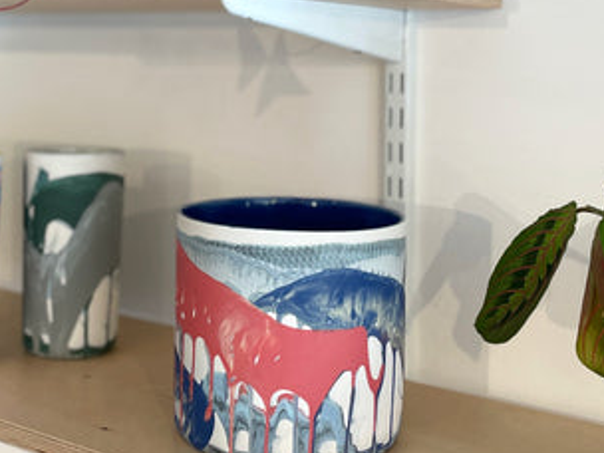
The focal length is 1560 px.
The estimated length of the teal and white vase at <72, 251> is 149 millimetres.
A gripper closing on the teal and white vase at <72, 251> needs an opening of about 68 millimetres.
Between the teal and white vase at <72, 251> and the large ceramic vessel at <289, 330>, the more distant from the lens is the teal and white vase.
